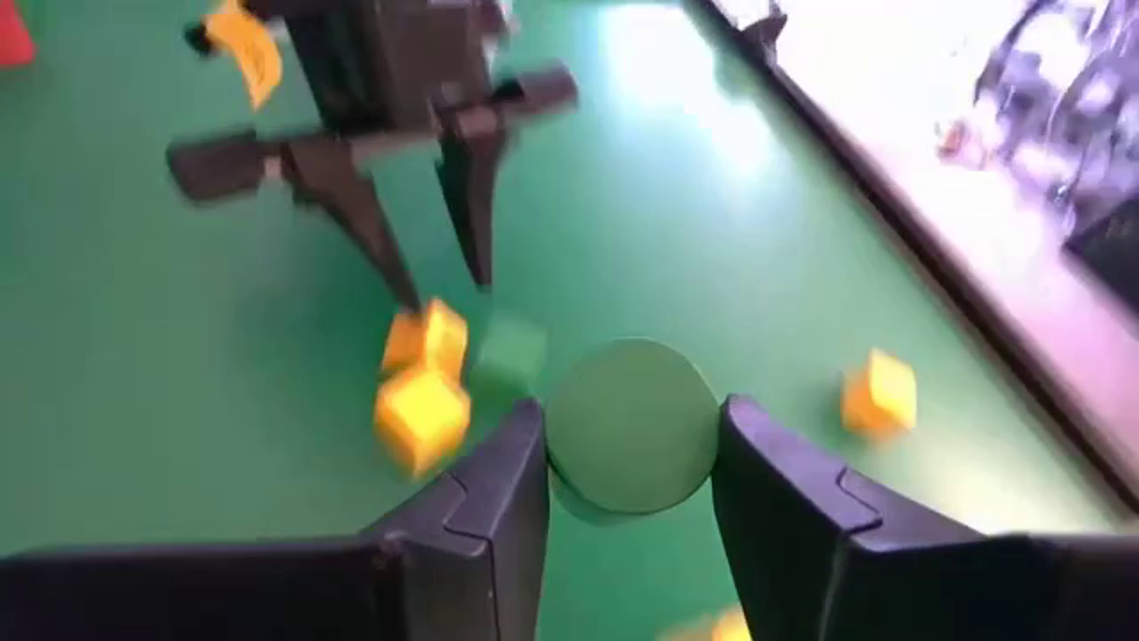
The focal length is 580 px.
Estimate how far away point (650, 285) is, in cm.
37.7
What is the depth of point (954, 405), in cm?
39.9
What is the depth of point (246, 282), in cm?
29.3
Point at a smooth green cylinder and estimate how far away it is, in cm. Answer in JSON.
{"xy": [627, 424], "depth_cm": 9.4}
